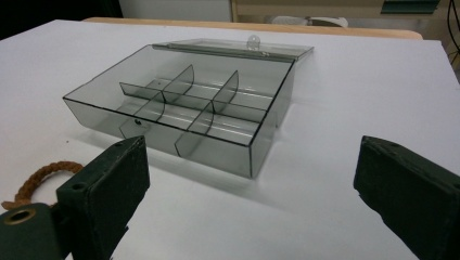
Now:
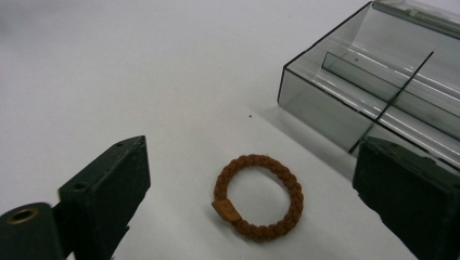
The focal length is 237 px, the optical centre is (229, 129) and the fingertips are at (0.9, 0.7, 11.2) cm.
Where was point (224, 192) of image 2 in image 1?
[25, 195]
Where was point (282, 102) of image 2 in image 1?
[90, 126]
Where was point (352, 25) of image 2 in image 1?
[136, 62]
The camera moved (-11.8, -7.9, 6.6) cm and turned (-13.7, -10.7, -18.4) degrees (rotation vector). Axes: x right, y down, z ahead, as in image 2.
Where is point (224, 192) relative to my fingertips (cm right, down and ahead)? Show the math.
In image 1: (25, 195)
Lens distortion: small
Without the rotation = (25, 195) rotated by (13.7, 10.7, 18.4) degrees = (92, 81)
Parallax in x = 92 - 224 = -132 px
Pixels from centre = 92 - 229 = -137 px
Depth = (focal length * move right - pixels from centre * move ahead) / parallax = (237 * (-11.8) - (-137) * 6.6) / (-132) = (-2796.6 - (-904.2)) / (-132) = -1892.4 / (-132) = 14.3 cm
Right of the camera = (x - centre x) * depth / focal length = (224 - 229) * 14.3 / 237 = -0.3 cm
Down from the camera = (y - centre y) * depth / focal length = (192 - 129) * 14.3 / 237 = 3.8 cm
From the fingertips = (right, down, depth) - fingertips = (-0.3, 3.8, 14.3) - (0.9, 0.7, 11.2) = (-1.2, 3.1, 3.1) cm
Would closing now pinch that exact spot? no
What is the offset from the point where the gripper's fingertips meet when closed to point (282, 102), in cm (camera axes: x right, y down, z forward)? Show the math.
In image 1: (90, 126)
Lens distortion: small
Without the rotation = (90, 126) rotated by (13.7, 10.7, 18.4) degrees = (155, 35)
Parallax in x = 155 - 282 = -127 px
Pixels from centre = 155 - 229 = -74 px
Depth = (focal length * move right - pixels from centre * move ahead) / parallax = (237 * (-11.8) - (-74) * 6.6) / (-127) = (-2796.6 - (-488.4)) / (-127) = -2308.2 / (-127) = 18.2 cm
Right of the camera = (x - centre x) * depth / focal length = (282 - 229) * 18.2 / 237 = 4.1 cm
Down from the camera = (y - centre y) * depth / focal length = (102 - 129) * 18.2 / 237 = -2.1 cm
From the fingertips = (right, down, depth) - fingertips = (4.1, -2.1, 18.2) - (0.9, 0.7, 11.2) = (3.2, -2.8, 7.0) cm
Would closing now pinch that exact spot? no
